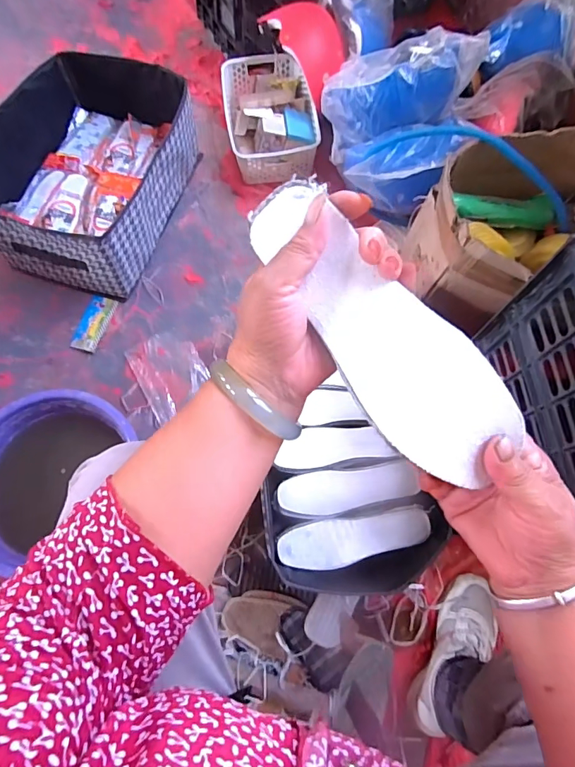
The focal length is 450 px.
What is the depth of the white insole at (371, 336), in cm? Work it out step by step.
Edge pixels: (258, 207), (486, 482)
Physical size ≈ 21.9 cm
Size in the image = √((486 - 258)² + (482 - 207)²) = 357 px
Distance from the camera = focal length · physical size / size in the image = 450 · 21.9 / 357 = 27.6 cm
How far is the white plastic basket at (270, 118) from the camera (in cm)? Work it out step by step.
Edge pixels: (277, 52), (277, 185)
Physical size ≈ 30.6 cm
Size in the image = 185 - 52 = 133 px
Distance from the camera = focal length · physical size / size in the image = 450 · 30.6 / 133 = 103.5 cm
